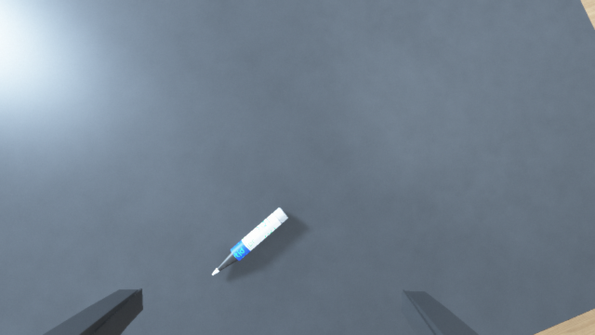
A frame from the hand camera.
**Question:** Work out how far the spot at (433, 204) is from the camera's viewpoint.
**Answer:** Approx. 40.7cm

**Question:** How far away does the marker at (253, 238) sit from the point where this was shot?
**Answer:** Approx. 36.6cm

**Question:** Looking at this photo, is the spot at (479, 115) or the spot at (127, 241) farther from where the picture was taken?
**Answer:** The spot at (479, 115)

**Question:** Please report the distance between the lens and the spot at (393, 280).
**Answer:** Approx. 38.8cm

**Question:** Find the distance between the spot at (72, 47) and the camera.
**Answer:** Approx. 40.2cm

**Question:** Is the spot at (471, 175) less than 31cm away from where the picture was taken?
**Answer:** No

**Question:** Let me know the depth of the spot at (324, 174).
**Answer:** Approx. 40.2cm

